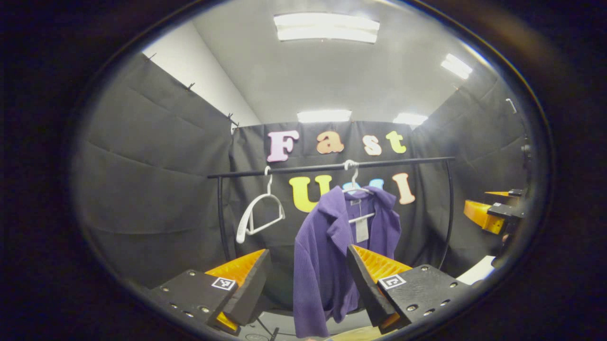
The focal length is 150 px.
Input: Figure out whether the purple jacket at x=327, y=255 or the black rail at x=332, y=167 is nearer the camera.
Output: the purple jacket
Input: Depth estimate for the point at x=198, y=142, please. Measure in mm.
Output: roughly 931 mm
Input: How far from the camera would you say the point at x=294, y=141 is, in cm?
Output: roughly 133.1 cm
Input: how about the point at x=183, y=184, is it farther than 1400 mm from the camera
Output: nope
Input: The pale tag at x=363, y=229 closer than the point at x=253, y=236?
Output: yep
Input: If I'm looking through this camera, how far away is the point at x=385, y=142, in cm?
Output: roughly 120.8 cm
